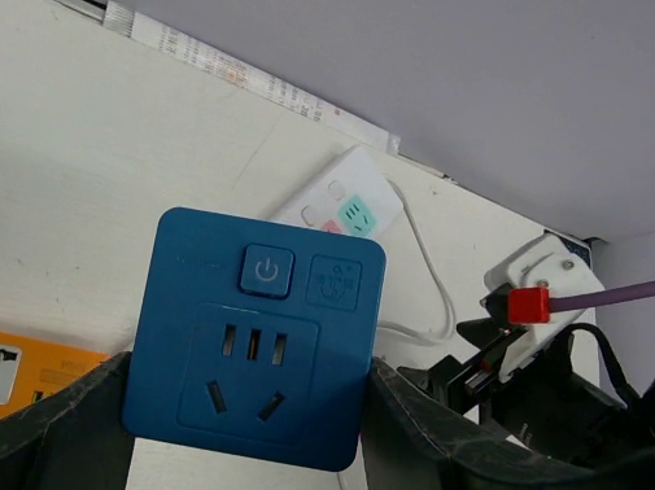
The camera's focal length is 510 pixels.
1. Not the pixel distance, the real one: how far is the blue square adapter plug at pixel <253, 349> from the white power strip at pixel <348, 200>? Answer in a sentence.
The distance is about 35.6 centimetres.
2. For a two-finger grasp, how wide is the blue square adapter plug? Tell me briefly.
5.8 centimetres or so.
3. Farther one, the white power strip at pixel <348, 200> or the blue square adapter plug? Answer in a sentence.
The white power strip is farther.
